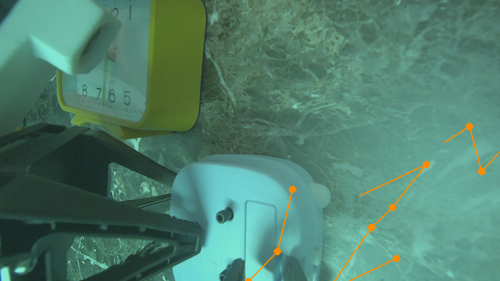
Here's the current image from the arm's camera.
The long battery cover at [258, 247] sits one centimetre from the gripper's fingertips.
